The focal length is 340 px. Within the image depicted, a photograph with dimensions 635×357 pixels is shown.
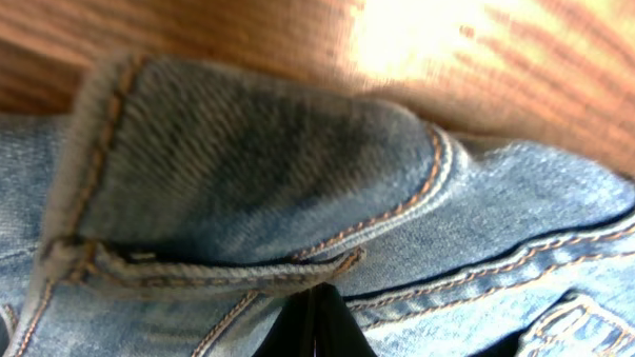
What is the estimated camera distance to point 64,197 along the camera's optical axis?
0.075m

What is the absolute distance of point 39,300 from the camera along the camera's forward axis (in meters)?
0.086

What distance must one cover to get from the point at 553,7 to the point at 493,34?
13mm

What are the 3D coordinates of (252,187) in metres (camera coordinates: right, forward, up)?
(-0.015, 0.078, -0.002)

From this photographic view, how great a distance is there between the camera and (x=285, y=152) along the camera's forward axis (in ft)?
0.247

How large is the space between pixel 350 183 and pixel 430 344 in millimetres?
69

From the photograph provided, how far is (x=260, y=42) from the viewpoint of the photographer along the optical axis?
68mm

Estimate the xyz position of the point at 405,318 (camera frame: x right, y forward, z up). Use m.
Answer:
(0.027, 0.103, -0.042)

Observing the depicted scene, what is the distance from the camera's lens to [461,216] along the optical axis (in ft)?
0.286

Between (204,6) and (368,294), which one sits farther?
(368,294)

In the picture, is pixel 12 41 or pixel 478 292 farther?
pixel 478 292

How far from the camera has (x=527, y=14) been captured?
0.227ft

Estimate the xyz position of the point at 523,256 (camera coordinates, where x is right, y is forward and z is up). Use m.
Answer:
(0.058, 0.095, -0.022)

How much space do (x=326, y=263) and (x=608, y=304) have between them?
93 mm

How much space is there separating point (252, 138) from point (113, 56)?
0.101 ft

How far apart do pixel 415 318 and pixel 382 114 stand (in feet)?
0.214

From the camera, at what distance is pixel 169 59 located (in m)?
0.067

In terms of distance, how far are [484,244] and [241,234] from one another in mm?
65

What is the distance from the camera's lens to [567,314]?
4.31 inches

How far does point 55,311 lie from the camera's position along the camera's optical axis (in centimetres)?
8.7
